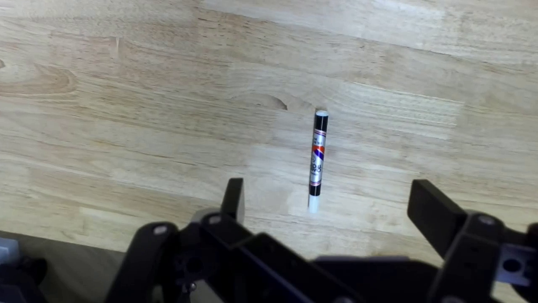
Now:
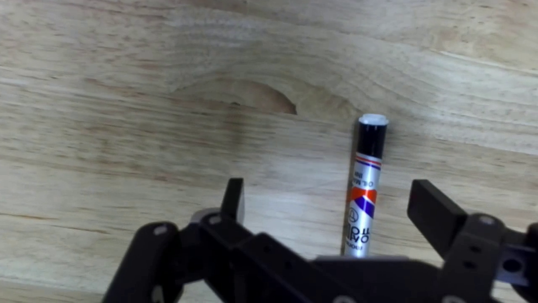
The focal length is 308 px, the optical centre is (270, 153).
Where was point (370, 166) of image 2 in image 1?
[320, 135]
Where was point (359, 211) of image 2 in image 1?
[316, 156]
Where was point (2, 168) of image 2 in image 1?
[149, 132]
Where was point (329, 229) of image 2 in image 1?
[303, 166]
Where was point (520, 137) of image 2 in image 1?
[395, 123]
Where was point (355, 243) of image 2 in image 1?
[314, 172]
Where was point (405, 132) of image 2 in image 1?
[338, 119]
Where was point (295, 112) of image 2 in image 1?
[286, 109]
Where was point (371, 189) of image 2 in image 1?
[321, 145]
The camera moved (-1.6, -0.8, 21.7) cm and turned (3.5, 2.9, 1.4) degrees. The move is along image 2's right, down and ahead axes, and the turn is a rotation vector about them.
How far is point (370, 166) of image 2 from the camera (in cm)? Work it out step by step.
Match in image 1: (320, 135)
Lens distortion: small
Corrected for the turn = (320, 135) rotated by (-3.5, -2.9, -1.4) degrees = (304, 153)
Shift in x = 304 - 370 = -66 px
Pixels from centre = 304 - 270 = 34 px
Depth = (focal length · move right - pixels from centre · move ahead) / shift = (308 · (-1.6) - 34 · 21.7) / (-66) = (-492.8 - 737.8) / (-66) = -1230.6 / (-66) = 18.6 cm
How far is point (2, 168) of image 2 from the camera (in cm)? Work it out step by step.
Match in image 1: (149, 132)
Lens distortion: small
Corrected for the turn = (149, 132) rotated by (-3.5, -2.9, -1.4) degrees = (131, 154)
Shift in x = 131 - 2 = 129 px
Pixels from centre = 131 - 270 = -139 px
Depth = (focal length · move right - pixels from centre · move ahead) / shift = (308 · (-1.6) - (-139) · 21.7) / 129 = (-492.8 - (-3016.3)) / 129 = 2523.5 / 129 = 19.6 cm
